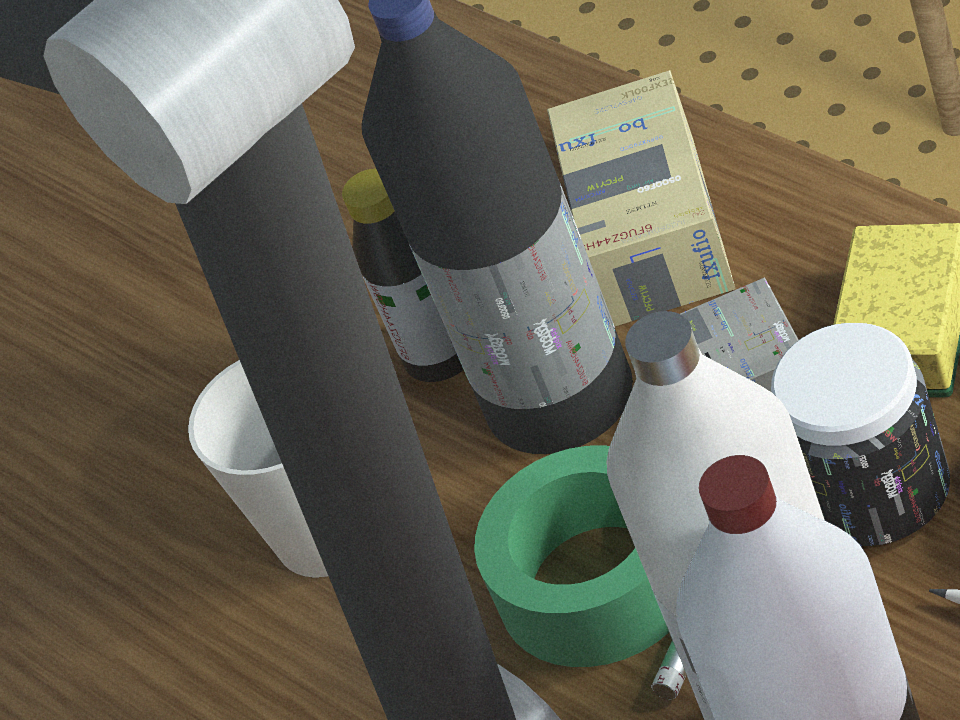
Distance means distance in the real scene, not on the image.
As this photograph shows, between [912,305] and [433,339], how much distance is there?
0.921 feet

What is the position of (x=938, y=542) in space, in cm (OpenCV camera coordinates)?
(24.2, 9.6, 168.4)

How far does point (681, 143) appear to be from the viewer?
185.3 cm

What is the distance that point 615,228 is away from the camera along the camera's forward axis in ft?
5.976

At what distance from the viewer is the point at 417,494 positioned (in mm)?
1333

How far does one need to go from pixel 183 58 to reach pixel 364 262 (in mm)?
712

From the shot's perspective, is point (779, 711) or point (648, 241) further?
point (648, 241)

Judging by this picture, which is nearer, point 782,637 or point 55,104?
point 782,637

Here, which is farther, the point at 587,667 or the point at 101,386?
the point at 101,386

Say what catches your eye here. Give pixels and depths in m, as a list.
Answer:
- bottle (492, 233): 1.677 m

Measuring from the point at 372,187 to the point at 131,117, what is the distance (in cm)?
68.0

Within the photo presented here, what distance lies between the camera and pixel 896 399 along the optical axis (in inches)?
64.06

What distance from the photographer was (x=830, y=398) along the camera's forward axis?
1639mm

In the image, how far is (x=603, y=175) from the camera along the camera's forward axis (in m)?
1.854

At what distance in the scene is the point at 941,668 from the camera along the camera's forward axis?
1630 millimetres

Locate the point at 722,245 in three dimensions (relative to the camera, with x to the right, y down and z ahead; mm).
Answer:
(141, -66, 1853)

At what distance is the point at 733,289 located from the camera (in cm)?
184.7

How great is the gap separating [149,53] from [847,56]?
2.118 m
